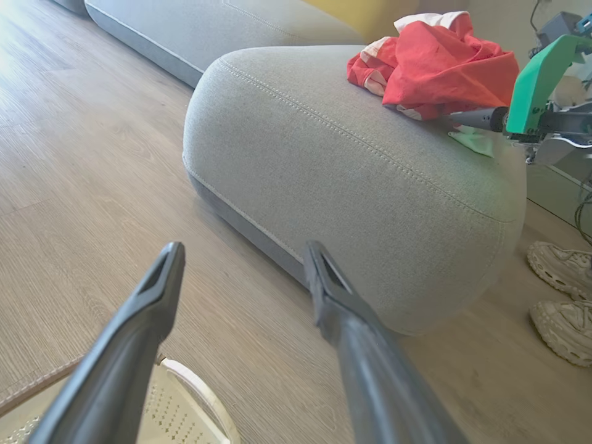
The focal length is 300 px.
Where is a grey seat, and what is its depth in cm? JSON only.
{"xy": [354, 166], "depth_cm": 41.0}
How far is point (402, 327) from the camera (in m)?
0.465
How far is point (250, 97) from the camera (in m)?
0.475
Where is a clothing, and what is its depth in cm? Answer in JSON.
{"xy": [435, 68], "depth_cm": 39.4}
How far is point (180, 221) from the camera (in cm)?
66.5
